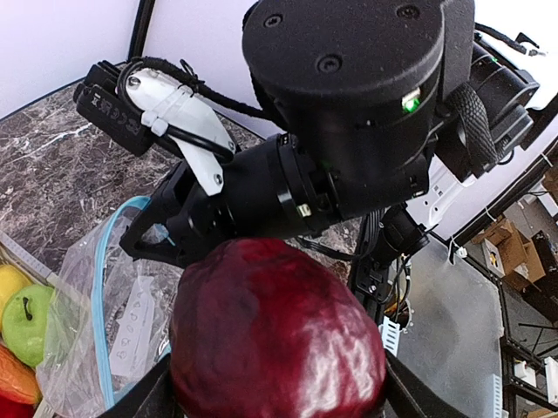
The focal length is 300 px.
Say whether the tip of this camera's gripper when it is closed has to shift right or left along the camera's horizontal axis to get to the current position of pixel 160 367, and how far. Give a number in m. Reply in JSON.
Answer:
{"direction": "left", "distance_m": 0.036}

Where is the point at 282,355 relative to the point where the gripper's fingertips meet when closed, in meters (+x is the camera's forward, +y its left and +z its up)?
(-0.030, 0.000, 0.021)

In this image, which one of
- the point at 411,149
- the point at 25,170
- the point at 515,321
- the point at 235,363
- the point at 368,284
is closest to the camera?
the point at 235,363

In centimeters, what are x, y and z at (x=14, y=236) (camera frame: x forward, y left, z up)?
(29.9, 34.8, -3.6)

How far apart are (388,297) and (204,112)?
0.477 metres

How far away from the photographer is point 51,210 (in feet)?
1.145

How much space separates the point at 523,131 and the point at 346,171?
10.9cm

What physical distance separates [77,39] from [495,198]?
1.044 m

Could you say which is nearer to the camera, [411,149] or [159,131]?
[411,149]

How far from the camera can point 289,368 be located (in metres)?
0.061

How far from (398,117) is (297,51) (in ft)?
0.099

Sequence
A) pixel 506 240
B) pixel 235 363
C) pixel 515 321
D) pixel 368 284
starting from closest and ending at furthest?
pixel 235 363, pixel 368 284, pixel 515 321, pixel 506 240

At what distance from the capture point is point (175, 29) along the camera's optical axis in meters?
0.642

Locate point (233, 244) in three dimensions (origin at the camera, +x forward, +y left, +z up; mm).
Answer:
(96, 12, -11)

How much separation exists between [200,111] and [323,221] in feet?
0.284

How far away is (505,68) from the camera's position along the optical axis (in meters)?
0.117

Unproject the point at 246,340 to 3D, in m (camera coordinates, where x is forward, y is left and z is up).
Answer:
(0.066, 0.006, -0.031)

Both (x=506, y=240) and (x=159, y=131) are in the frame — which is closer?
(x=159, y=131)

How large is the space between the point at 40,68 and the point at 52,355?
1.884ft

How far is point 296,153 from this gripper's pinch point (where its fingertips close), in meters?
0.095

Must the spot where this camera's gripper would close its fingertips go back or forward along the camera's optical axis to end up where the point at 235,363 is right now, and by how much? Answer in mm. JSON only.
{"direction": "back", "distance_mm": 29}

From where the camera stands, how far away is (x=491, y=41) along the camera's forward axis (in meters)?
0.145

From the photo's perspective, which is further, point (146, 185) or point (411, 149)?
point (146, 185)

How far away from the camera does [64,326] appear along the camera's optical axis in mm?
190

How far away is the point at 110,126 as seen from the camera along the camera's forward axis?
131mm

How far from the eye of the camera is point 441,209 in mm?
396

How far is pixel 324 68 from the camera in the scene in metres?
0.064
